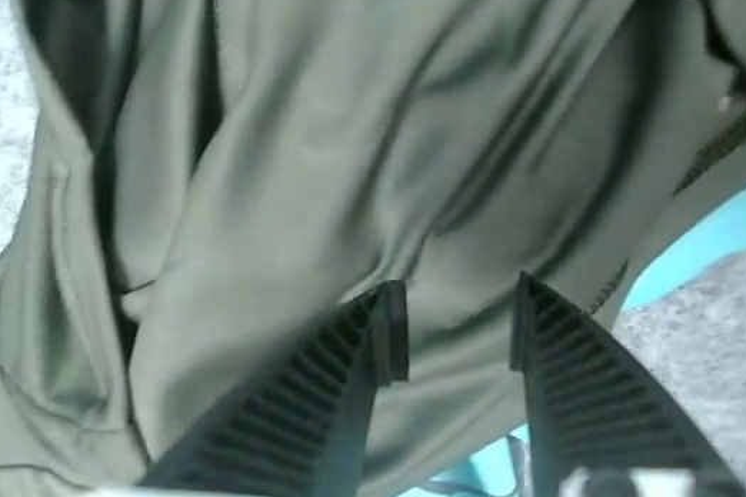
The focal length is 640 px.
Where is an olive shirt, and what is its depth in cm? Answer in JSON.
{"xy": [345, 89], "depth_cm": 12.8}
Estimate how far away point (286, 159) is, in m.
0.13
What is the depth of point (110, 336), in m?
0.15
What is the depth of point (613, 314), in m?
0.17
